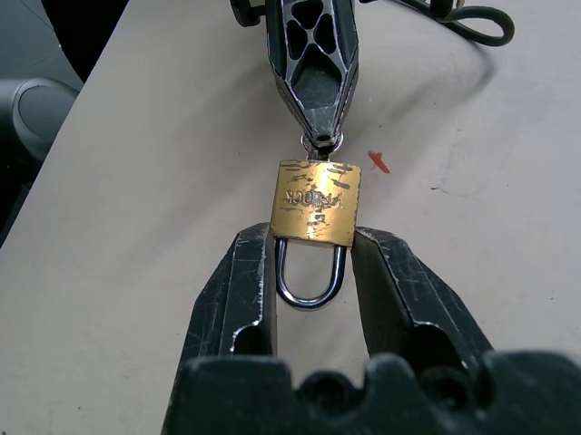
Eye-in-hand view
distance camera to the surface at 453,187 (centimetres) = 19
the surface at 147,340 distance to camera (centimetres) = 16
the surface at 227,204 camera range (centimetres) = 19
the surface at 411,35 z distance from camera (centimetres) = 23
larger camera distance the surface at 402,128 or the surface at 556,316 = surface at 402,128
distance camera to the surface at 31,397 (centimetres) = 15
